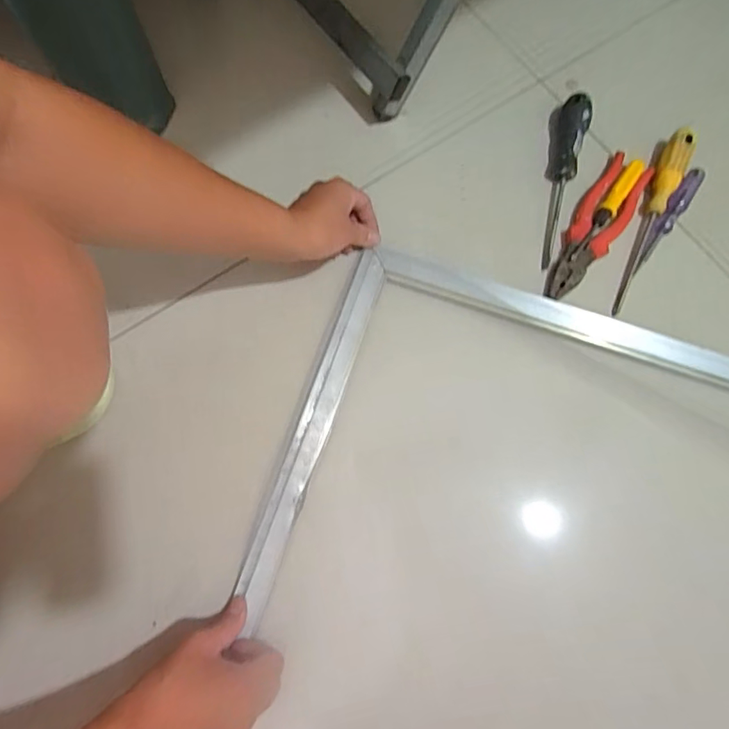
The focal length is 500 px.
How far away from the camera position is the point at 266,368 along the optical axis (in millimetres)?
486

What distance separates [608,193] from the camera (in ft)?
1.771

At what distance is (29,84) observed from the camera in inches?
9.91

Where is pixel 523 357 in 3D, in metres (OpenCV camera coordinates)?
(0.157, -0.007, 0.495)

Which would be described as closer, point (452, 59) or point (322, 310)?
point (322, 310)

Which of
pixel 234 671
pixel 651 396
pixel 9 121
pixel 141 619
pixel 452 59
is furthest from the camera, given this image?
pixel 452 59

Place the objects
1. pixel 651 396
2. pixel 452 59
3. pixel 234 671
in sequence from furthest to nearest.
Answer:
pixel 452 59 → pixel 651 396 → pixel 234 671

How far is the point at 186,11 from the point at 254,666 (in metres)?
0.794

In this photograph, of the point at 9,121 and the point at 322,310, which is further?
the point at 322,310

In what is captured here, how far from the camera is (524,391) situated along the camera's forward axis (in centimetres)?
49.2

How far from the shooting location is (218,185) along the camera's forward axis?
361mm

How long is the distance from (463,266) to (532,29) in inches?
13.19

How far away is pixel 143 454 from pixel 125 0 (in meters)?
0.457

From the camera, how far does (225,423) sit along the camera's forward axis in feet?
1.564

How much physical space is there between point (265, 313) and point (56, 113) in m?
0.259

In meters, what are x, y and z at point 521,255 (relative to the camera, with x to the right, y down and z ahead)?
(0.163, -0.113, 0.521)

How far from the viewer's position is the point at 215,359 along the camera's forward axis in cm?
48.6

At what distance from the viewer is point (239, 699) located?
356 mm

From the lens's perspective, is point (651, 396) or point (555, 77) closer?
point (651, 396)

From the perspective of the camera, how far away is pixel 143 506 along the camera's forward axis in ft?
1.498

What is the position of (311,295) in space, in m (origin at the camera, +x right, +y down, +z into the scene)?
(-0.054, -0.070, 0.509)

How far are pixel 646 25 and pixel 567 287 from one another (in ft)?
1.282

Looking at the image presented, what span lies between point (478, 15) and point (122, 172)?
20.57 inches
